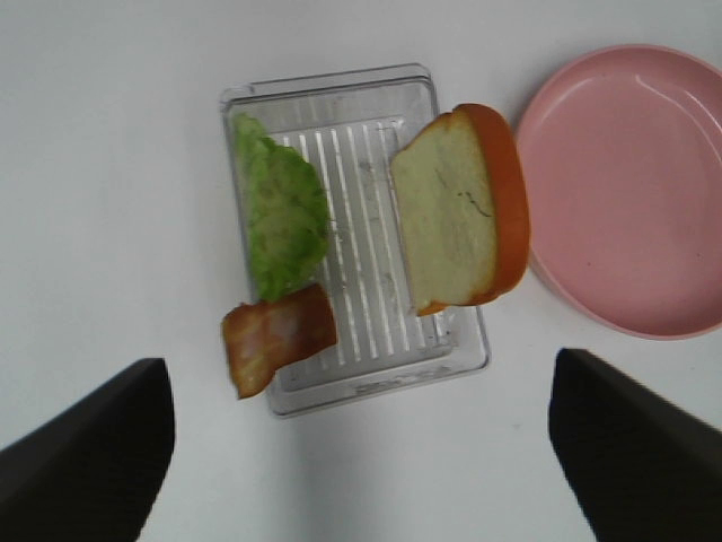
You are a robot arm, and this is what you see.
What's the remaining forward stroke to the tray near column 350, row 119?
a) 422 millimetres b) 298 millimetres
b
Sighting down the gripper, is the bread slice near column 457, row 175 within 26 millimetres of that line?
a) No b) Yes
a
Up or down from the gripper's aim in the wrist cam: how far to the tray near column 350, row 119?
17 millimetres up
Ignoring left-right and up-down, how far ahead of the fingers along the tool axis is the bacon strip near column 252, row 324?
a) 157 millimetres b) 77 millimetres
a
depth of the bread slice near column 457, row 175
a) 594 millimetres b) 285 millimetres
b
